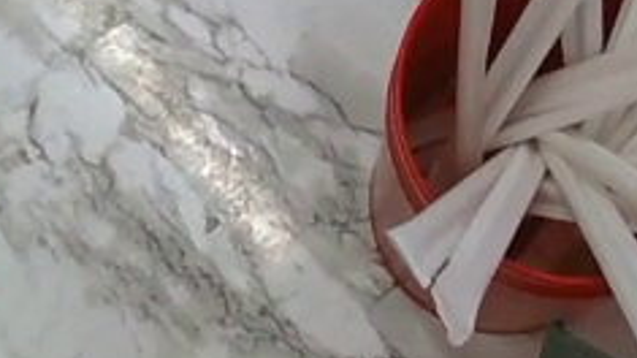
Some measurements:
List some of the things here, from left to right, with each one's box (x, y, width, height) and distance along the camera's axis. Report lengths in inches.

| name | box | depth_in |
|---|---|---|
| white wrapped straw | [388, 155, 122, 132] | 9.8 |
| white wrapped straw | [431, 146, 111, 198] | 9.2 |

